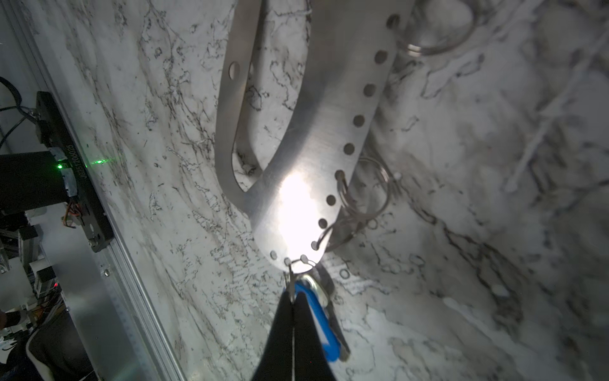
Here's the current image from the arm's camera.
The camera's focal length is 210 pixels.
### Report the point-to-point distance between the point at (465,332) and the point at (285,21). Report lengths in cm.
The distance from the point at (465,332) to the point at (285,21) is 14.4 centimetres.

### How far is the point at (400,317) from me, looking through this camera? Report lengths in cm.
In this image, the depth of the point at (400,317) is roughly 9.8 centimetres.

### Compute the depth of the point at (451,62) in camera coordinates. Report lengths in cm.
The distance between the lens and the point at (451,62) is 7.0 centimetres.

### Work out how far the point at (465,332) is from the camera's viewpoint. Report lengths in cm.
From the lens, the point at (465,332) is about 8.5 centimetres away.

### Tell me the distance between the point at (102,355) and the point at (451,62). Report lengths in cm.
Taking depth into account, the point at (102,355) and the point at (451,62) are 71.9 centimetres apart.

